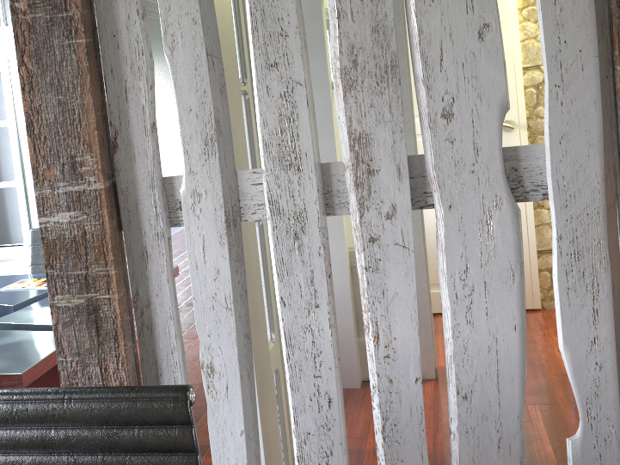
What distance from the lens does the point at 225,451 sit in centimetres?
183

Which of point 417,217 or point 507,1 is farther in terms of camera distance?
point 507,1

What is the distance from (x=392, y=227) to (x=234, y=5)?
1175 millimetres

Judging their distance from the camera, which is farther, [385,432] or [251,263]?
[251,263]

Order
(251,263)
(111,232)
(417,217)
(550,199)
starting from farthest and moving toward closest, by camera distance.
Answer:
1. (417,217)
2. (251,263)
3. (111,232)
4. (550,199)

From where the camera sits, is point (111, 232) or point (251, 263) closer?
point (111, 232)

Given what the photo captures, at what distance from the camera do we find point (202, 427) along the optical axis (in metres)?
3.80

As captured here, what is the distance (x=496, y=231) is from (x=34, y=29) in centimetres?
111

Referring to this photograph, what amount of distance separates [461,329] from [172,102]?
352 inches

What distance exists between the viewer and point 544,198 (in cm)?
162

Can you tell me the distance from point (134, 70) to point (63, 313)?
596mm

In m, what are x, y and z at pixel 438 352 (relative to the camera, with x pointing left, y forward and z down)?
(-0.74, 4.53, 0.69)

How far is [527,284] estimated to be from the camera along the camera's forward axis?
16.8 ft

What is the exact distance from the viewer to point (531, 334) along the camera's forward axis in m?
4.69

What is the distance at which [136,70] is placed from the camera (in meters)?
1.69

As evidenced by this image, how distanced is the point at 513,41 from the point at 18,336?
3.43 meters

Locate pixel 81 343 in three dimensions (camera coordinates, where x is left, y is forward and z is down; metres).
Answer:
(0.54, 1.79, 0.26)

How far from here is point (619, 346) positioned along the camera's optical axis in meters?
1.64

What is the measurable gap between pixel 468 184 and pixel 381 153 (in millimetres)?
193

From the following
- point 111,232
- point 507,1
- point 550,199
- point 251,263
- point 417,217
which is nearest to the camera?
point 550,199

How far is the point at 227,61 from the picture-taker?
1994 mm

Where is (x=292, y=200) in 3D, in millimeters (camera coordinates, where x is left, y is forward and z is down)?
(38, 1688, -71)

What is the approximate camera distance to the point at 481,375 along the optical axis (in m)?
1.69
